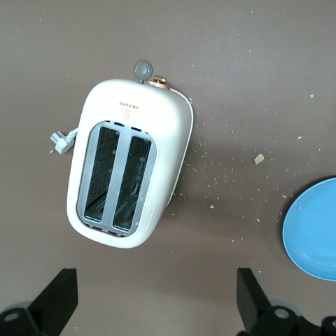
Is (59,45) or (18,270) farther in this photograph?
(18,270)

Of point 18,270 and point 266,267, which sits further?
point 18,270

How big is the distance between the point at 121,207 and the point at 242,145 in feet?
0.774

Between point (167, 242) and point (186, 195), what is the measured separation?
0.108m

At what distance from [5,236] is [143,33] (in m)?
0.515

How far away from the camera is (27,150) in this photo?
1.771 feet

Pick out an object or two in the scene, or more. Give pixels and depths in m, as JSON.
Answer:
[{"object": "white toaster", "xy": [128, 172], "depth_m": 0.362}]

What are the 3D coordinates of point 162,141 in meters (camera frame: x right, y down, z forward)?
(-0.006, -0.031, 0.326)

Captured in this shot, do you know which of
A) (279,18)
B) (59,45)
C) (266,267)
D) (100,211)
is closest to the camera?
(100,211)

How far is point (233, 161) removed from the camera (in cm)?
48.0

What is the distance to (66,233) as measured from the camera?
57.3 cm

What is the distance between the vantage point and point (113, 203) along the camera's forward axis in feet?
1.184

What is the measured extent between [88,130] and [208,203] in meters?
0.268

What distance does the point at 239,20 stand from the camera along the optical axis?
0.425m

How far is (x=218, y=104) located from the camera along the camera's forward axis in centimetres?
46.1

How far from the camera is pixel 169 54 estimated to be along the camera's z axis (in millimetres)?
454

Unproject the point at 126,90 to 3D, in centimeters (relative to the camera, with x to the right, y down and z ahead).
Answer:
(-4.9, -9.1, 31.9)

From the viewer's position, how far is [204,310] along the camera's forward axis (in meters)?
0.566
